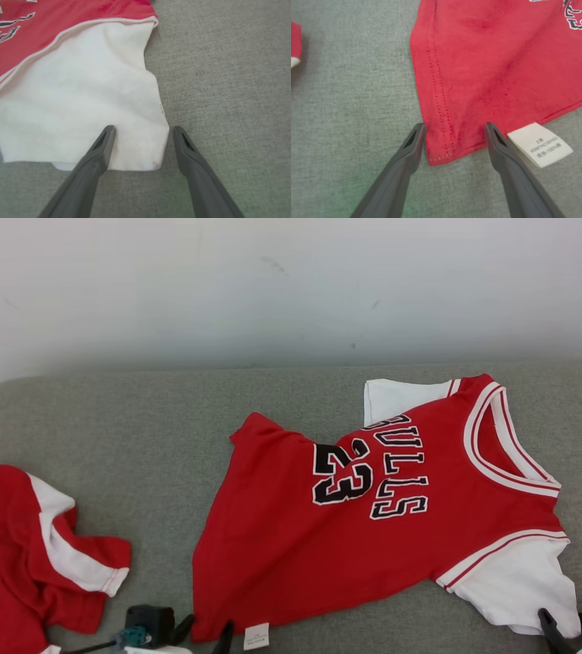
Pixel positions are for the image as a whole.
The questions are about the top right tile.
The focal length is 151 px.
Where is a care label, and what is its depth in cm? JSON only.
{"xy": [539, 145], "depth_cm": 9.2}
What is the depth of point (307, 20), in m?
0.110
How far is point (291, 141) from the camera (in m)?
0.078
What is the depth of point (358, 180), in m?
0.079
